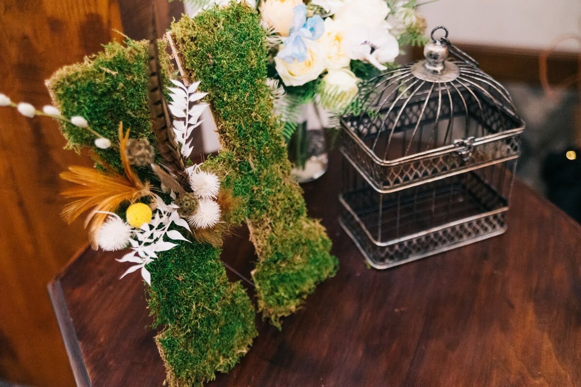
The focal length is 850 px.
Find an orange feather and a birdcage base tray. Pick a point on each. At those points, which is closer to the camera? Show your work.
Orange feather: at (102, 191), depth ≈ 64.6 cm
Birdcage base tray: at (423, 238), depth ≈ 84.0 cm
Compare the depths: 64.6 < 84.0
Closer: orange feather
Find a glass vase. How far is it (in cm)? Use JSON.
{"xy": [308, 146], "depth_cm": 93.3}
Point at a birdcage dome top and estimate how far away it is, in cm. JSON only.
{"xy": [430, 104], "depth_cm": 89.1}
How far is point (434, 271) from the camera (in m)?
0.837
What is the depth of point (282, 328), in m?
0.791
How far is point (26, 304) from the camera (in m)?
1.049
